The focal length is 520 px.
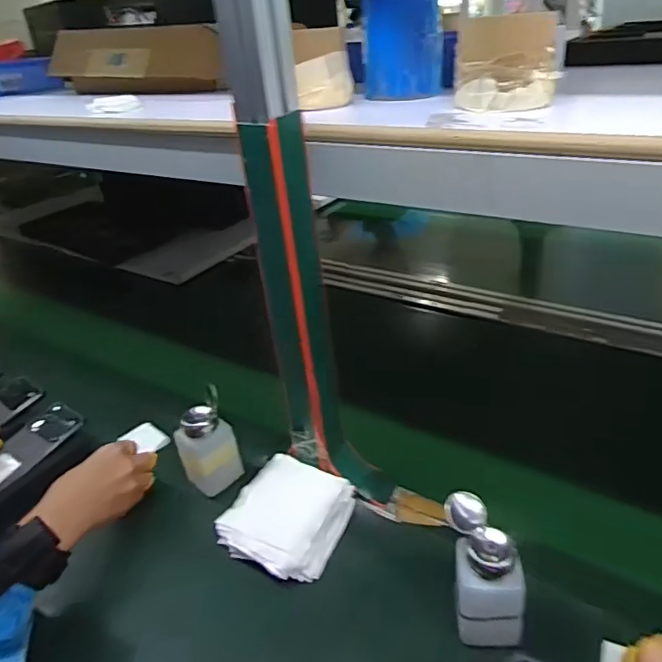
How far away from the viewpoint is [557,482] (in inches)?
33.37

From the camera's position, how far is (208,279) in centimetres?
124.5

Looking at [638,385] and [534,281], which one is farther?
[534,281]

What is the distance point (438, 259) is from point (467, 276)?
14.0cm

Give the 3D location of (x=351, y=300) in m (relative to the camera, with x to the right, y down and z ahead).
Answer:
(0.037, -0.053, 0.853)

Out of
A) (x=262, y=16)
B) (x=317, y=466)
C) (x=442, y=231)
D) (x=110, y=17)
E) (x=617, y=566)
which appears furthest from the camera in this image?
(x=442, y=231)

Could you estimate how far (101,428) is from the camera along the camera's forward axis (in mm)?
733

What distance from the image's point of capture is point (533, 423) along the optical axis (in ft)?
2.850

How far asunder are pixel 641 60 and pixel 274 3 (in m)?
0.571

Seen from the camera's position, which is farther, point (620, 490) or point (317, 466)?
point (620, 490)

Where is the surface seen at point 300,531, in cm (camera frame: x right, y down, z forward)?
(-2.9, 20.1, 55.0)

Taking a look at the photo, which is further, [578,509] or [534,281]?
[534,281]

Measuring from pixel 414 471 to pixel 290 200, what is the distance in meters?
0.560

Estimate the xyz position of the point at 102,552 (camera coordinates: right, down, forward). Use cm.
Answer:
(-25.1, 24.1, 61.7)

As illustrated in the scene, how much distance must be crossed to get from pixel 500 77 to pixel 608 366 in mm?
578

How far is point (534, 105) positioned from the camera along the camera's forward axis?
0.421m

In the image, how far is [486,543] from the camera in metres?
0.441

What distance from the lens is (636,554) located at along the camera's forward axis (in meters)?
0.780

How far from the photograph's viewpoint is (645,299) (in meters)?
1.441

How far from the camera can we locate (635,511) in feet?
2.587

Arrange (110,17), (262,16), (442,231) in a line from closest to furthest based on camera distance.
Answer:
1. (262,16)
2. (110,17)
3. (442,231)

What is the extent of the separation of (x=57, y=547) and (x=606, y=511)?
0.746 m

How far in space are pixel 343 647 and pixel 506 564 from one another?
274mm
